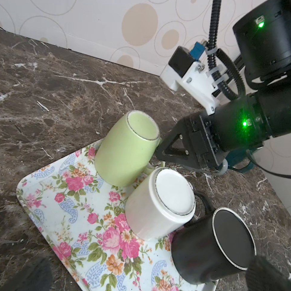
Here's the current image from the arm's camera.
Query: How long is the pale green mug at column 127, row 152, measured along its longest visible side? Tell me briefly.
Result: Physically, the pale green mug at column 127, row 152 is about 122 mm in length.
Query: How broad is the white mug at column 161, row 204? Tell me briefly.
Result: To grasp the white mug at column 161, row 204, the gripper must open about 110 mm.
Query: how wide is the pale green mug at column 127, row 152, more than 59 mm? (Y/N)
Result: Y
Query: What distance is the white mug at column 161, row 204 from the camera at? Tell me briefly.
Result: The depth of the white mug at column 161, row 204 is 266 mm.
